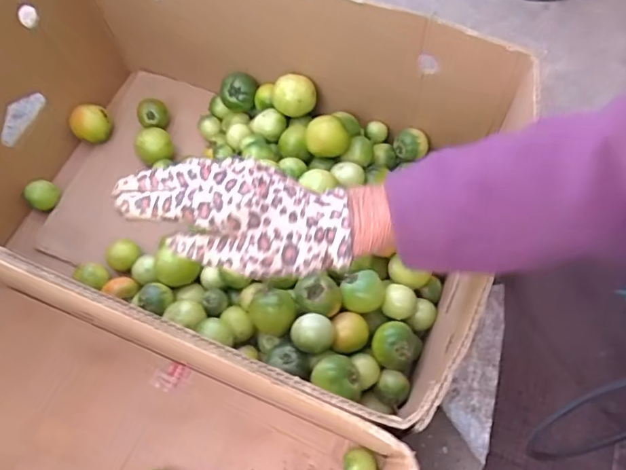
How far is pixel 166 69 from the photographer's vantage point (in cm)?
68.7

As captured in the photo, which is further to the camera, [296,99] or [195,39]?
[195,39]

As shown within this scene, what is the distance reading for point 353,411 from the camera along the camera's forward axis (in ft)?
1.08

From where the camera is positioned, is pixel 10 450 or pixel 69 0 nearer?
pixel 10 450

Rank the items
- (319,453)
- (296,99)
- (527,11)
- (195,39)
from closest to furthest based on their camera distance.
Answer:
(319,453) < (296,99) < (195,39) < (527,11)

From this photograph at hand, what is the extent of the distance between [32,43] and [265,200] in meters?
0.46

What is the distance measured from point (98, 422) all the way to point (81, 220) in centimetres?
25.3

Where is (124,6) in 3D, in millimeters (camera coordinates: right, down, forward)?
(-228, -277, 613)

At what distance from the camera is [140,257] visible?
1.900 feet

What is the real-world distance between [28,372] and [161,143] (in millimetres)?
301

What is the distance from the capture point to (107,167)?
2.176 feet

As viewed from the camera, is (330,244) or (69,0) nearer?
(330,244)

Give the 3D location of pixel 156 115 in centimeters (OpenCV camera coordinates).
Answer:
(-20.3, -15.5, 65.8)

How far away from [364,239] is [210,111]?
0.41 m

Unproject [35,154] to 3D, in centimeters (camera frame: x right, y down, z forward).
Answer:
(-35.3, -10.3, 64.5)

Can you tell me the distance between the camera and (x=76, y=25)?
2.018 feet

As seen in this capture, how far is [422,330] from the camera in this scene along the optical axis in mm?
521

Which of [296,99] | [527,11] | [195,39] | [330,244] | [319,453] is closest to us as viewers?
[330,244]

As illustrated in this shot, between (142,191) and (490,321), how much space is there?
0.35m

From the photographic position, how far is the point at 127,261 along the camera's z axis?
1.913 feet

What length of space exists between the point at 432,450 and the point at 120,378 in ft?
1.12

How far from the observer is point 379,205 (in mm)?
342

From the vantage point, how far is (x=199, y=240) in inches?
13.19
